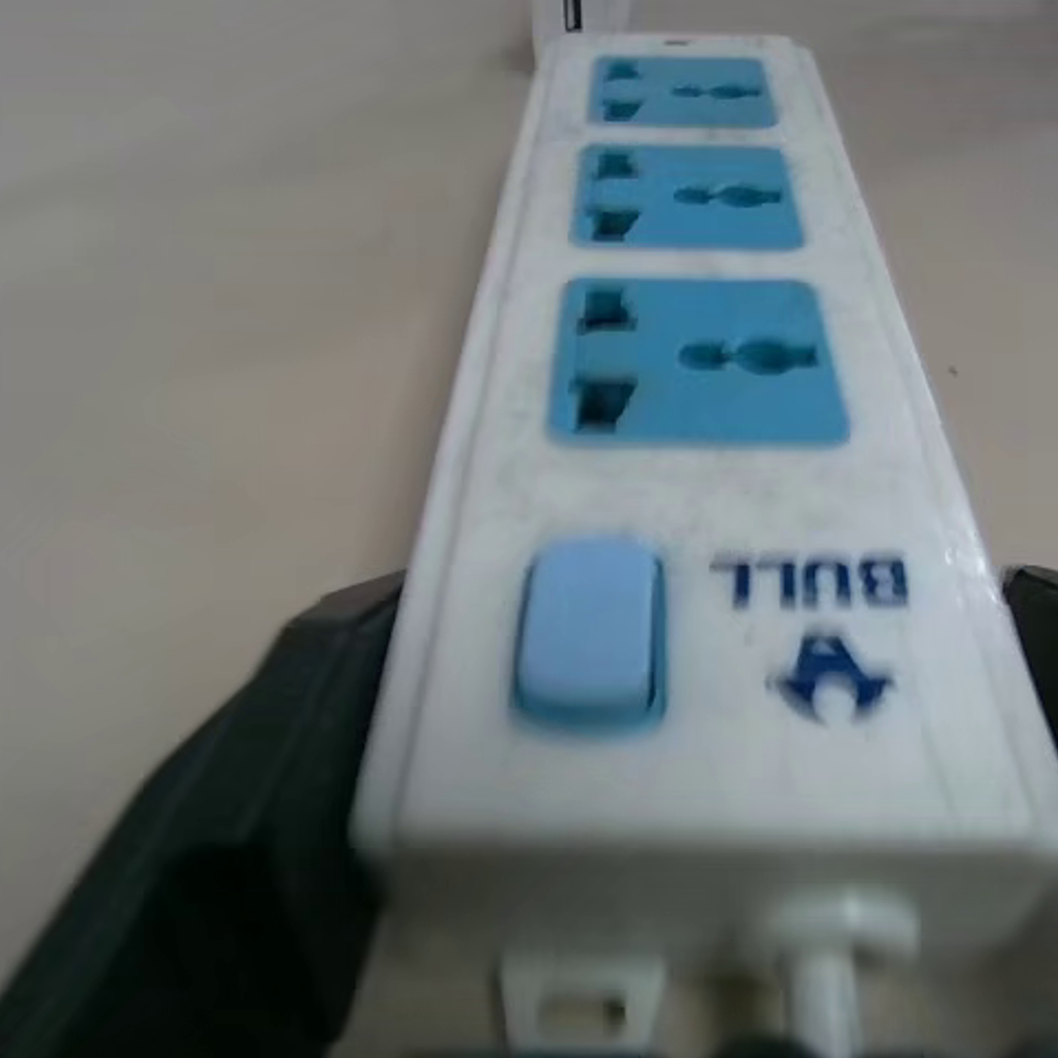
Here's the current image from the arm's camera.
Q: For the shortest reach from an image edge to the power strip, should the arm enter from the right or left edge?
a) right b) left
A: a)
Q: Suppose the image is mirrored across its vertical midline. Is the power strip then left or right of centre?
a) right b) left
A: b)
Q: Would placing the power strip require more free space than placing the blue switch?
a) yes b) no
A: a)
